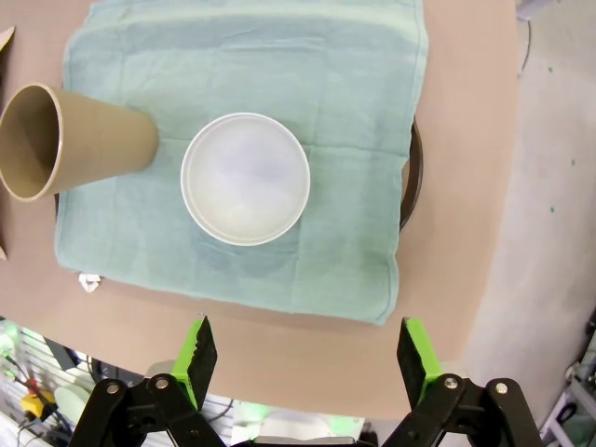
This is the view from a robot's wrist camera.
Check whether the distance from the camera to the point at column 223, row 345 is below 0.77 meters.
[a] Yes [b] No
a
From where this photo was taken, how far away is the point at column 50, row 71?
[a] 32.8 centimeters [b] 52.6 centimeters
a
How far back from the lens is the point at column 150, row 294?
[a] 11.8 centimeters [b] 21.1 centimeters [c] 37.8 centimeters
c
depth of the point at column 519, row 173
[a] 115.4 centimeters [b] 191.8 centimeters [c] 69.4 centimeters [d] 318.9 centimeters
a
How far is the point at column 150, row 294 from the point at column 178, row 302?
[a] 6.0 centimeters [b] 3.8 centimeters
b
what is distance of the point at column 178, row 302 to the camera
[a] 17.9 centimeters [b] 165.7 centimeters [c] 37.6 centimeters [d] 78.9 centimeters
c
